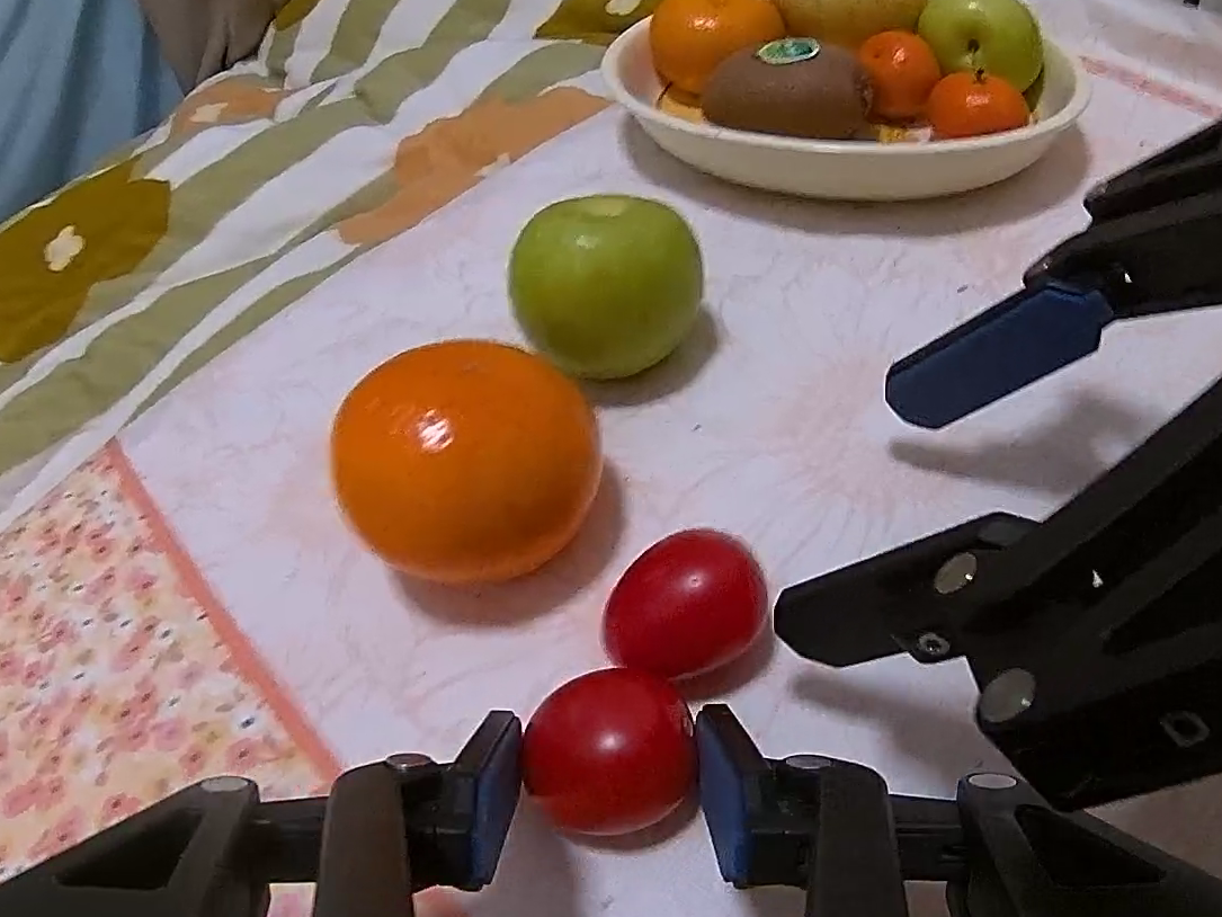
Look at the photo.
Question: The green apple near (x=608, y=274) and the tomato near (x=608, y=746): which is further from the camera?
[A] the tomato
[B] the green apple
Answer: B

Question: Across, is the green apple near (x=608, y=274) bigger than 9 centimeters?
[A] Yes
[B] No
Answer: B

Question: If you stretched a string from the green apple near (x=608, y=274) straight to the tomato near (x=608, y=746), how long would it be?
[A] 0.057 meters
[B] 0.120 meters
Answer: B

